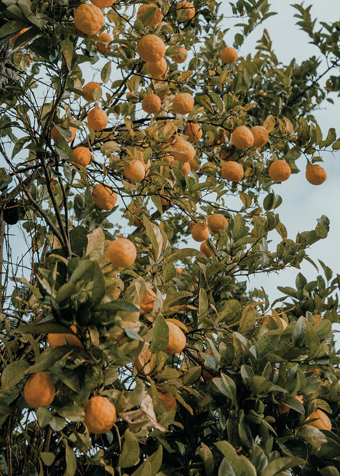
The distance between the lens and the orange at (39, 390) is 4.1 feet.
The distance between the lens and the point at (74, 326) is 3.9 feet.
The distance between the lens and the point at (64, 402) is 4.2 feet.
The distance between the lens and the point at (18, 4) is 4.7 feet.
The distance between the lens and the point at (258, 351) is 5.1 feet.
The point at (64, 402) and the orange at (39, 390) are 0.2 feet apart.
